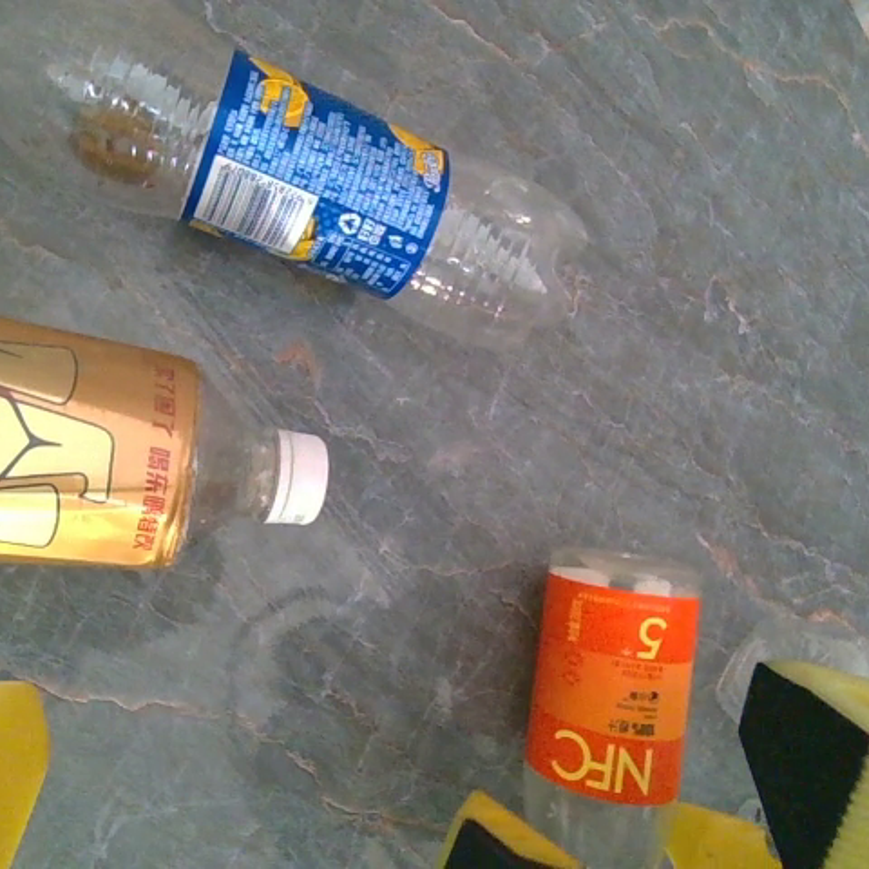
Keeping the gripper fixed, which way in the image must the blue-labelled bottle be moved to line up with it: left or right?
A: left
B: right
B: right
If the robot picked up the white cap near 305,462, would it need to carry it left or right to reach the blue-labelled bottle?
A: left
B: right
A: left
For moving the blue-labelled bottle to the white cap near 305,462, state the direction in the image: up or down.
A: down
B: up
A: down
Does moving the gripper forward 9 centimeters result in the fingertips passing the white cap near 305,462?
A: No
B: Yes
A: No
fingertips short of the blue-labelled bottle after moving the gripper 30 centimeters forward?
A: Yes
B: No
B: No
